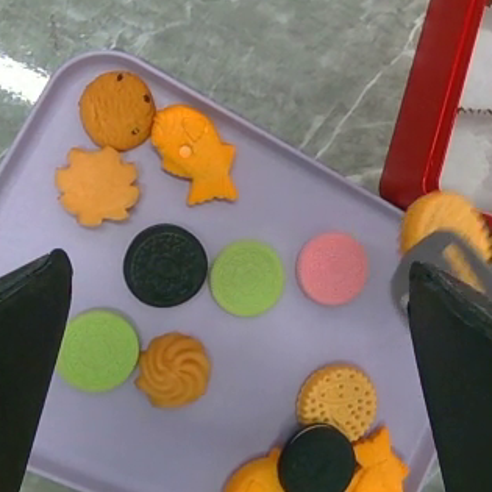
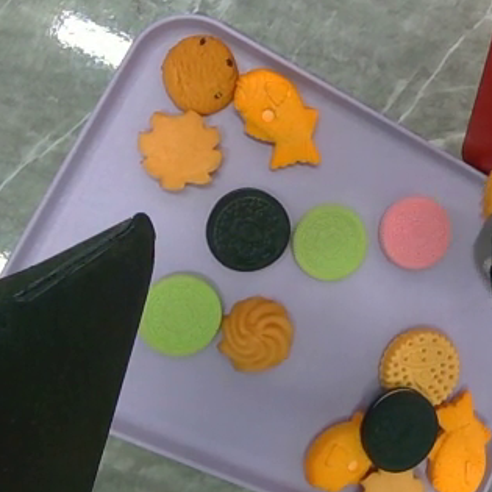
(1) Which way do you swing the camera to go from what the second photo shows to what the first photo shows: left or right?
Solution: Right
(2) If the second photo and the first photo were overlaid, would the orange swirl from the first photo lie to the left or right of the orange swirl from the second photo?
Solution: Left
